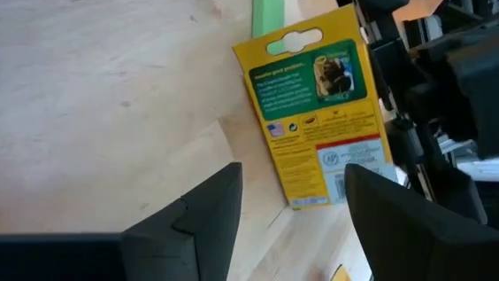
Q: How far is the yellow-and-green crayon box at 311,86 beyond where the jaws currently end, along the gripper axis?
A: 6.5 centimeters
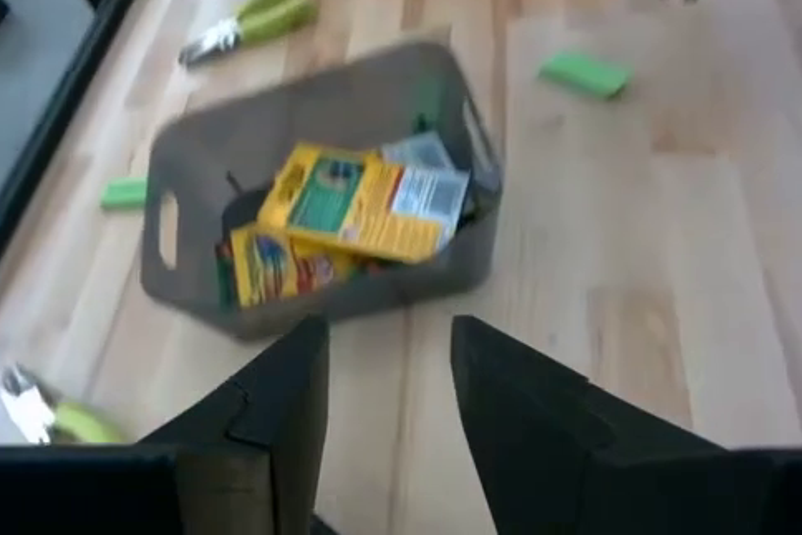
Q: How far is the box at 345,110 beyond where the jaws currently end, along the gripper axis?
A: 26.9 centimeters
